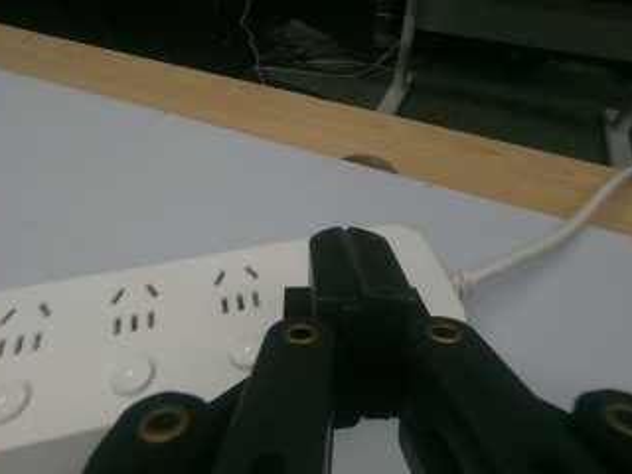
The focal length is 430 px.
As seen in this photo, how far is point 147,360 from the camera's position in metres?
0.153

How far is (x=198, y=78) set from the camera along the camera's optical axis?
1.312ft

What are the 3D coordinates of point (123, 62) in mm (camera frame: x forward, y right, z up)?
(418, -192, 175)

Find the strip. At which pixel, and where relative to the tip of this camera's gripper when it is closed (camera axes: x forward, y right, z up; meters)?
(105, 336), offset (0.047, -0.084, -0.032)

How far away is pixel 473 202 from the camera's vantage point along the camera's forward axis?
0.887ft

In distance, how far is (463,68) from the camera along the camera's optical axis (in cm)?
187.3

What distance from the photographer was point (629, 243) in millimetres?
253

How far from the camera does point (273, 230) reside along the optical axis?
247 mm

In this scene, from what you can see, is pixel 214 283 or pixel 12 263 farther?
pixel 12 263

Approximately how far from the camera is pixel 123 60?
1.388ft

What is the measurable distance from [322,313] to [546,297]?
189 mm

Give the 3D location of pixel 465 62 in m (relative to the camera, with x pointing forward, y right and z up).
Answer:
(1.913, 0.655, 0.771)

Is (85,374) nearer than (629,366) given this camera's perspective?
Yes

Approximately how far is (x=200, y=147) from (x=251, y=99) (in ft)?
0.327

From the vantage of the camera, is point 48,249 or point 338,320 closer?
point 338,320

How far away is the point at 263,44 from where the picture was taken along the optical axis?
201.3cm

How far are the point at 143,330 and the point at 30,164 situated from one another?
19.2cm

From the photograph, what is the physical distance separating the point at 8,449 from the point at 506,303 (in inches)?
8.53
